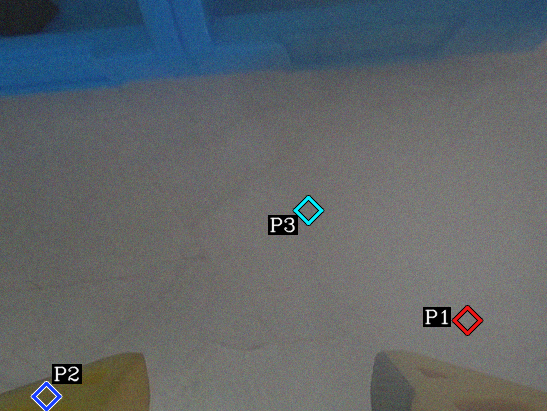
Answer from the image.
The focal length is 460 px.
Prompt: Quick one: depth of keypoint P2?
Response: 70 millimetres

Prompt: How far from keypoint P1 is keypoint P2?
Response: 209 millimetres

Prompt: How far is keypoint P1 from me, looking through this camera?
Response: 231 millimetres

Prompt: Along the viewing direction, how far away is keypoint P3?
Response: 241 millimetres

